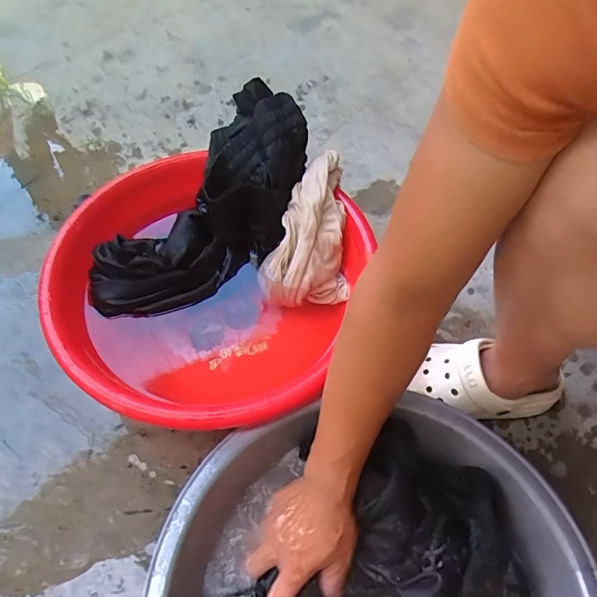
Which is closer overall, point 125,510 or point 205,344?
point 125,510

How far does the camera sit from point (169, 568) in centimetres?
36.5

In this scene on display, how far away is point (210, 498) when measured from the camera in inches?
15.70

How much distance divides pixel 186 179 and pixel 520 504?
52.0 centimetres

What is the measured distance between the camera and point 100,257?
49.0 cm

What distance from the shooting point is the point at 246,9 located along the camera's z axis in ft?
3.400

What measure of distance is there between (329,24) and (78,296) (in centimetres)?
86.5

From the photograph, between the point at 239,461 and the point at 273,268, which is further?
the point at 273,268

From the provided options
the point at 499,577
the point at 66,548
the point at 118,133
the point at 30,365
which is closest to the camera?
the point at 499,577

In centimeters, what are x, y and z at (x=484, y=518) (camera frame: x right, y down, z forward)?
(17.0, 20.2, 40.5)

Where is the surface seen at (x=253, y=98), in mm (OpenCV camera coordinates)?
(-55, -247, 546)

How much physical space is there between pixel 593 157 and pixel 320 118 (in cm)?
68.3

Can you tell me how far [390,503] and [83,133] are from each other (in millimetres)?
776

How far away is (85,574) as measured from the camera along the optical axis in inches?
17.02

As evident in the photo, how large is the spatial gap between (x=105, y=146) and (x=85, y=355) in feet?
1.589

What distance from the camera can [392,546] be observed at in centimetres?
38.8

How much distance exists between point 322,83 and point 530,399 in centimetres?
70.5

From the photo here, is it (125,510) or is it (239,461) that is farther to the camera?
(125,510)

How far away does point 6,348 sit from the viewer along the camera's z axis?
55.4 cm

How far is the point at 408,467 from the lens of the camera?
418 mm

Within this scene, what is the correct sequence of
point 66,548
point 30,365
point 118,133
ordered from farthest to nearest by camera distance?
point 118,133 → point 30,365 → point 66,548

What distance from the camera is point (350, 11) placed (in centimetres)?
103.7

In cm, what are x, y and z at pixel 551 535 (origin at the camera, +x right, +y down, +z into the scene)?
(22.1, 20.7, 38.7)
